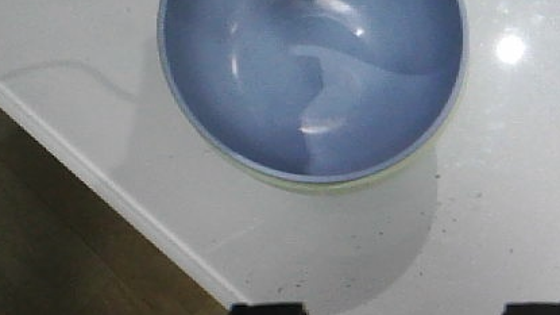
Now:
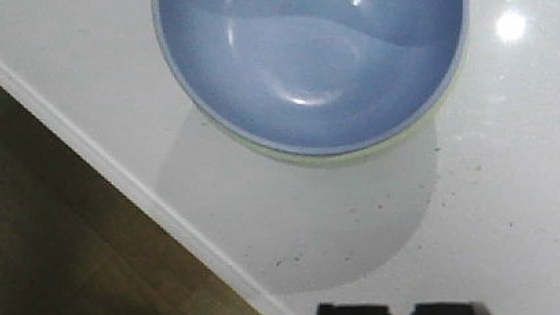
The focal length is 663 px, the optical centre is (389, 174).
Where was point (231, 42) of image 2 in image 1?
[234, 72]
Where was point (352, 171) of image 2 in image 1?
[354, 197]
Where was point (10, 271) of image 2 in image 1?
[9, 293]
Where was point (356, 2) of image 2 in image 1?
[359, 32]
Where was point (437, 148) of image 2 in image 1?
[438, 174]
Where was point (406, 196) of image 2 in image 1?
[407, 223]
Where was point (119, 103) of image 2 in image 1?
[123, 130]
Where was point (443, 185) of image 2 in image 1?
[443, 212]
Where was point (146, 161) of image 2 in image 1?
[149, 188]
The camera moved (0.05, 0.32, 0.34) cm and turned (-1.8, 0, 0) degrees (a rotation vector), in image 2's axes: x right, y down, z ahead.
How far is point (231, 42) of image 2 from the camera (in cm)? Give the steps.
In image 1: (234, 72)
Lens distortion: small
Without the rotation = (234, 72) rotated by (1.8, 0, 0) degrees = (233, 51)
Shift in y = 51 - 42 = 9 px, too small to triangulate
Depth by eye ~ 32.8 cm
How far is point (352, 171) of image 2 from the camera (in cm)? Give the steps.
In image 1: (354, 197)
Lens distortion: small
Without the rotation = (354, 197) rotated by (1.8, 0, 0) degrees = (354, 176)
Shift in y = 176 - 171 = 5 px, too small to triangulate
Depth by eye ~ 34.1 cm
